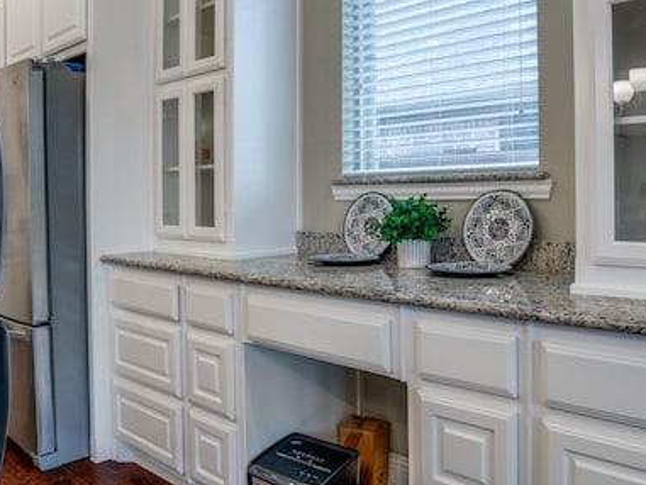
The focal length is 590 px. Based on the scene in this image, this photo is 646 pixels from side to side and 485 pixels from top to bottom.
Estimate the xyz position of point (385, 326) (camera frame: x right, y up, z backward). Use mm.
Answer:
(182, -237, -1689)

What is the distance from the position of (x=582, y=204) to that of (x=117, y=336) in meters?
2.12

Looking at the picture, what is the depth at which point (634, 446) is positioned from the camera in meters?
1.27

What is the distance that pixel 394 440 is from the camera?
8.06ft

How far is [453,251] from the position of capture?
2.23m

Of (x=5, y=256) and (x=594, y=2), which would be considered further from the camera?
(x=5, y=256)

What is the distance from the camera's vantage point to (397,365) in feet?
5.51

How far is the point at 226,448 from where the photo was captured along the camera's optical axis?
87.6 inches

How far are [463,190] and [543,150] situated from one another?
0.34 meters

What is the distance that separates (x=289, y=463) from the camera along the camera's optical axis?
2.12m

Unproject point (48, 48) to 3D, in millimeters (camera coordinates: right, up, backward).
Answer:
(-1381, 984, -2989)

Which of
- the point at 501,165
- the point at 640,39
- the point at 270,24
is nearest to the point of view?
the point at 640,39

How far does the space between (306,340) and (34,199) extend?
1.50 m

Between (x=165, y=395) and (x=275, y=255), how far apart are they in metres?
0.74

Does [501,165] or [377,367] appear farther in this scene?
[501,165]

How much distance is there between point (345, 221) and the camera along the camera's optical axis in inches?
101

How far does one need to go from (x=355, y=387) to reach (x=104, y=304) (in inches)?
48.7

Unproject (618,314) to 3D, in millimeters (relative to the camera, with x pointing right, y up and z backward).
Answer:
(658, -160, -1286)

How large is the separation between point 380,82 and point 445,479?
163 cm

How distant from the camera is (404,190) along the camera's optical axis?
240cm

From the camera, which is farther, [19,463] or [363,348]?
[19,463]

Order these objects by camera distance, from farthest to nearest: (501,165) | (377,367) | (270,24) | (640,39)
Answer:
(270,24) > (501,165) > (377,367) > (640,39)

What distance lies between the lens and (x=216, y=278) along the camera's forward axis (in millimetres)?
2221
